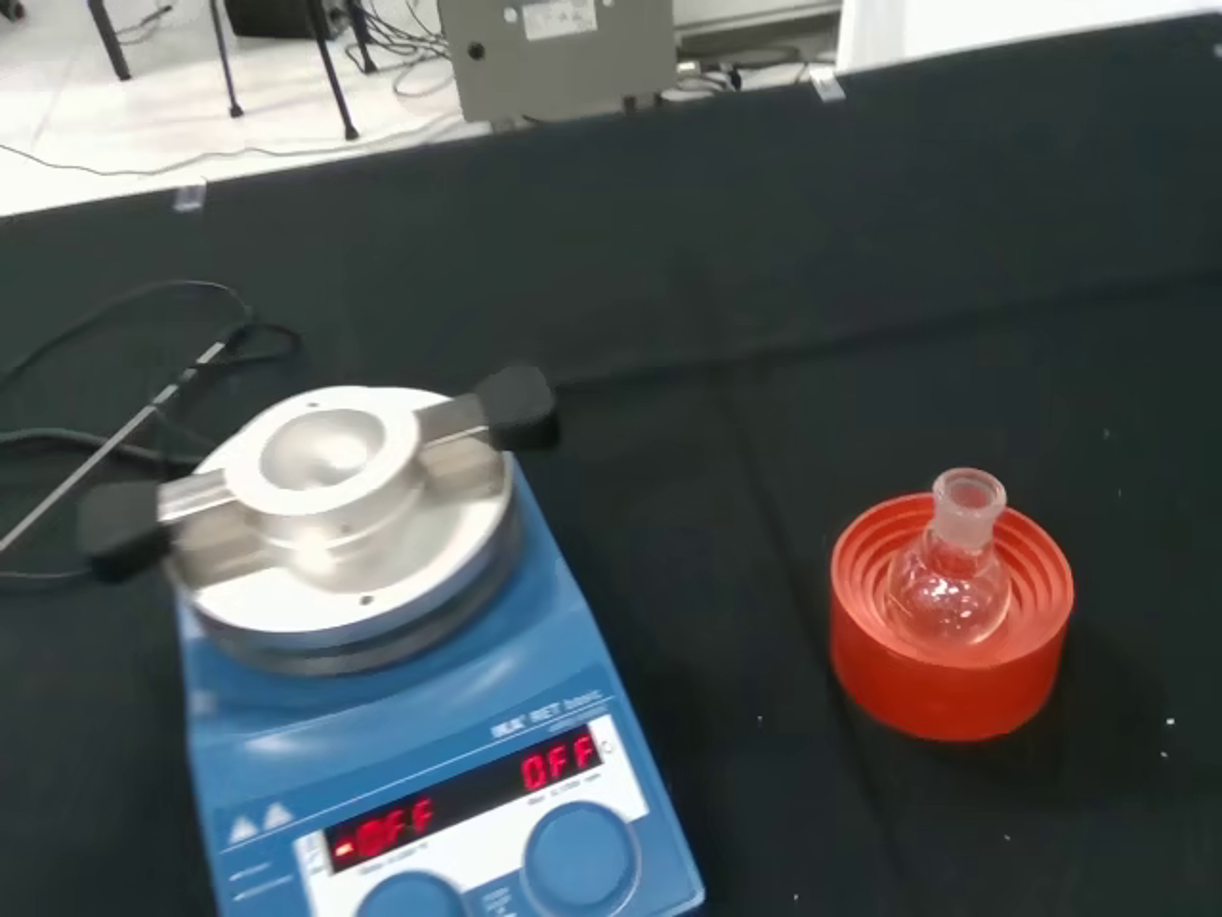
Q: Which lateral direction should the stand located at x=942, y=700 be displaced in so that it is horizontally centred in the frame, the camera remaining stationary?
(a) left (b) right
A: (a) left
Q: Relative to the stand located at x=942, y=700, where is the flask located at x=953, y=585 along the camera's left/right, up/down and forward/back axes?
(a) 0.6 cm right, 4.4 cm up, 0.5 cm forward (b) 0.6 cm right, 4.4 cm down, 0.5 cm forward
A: (a) 0.6 cm right, 4.4 cm up, 0.5 cm forward
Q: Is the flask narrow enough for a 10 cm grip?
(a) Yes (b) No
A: (a) Yes
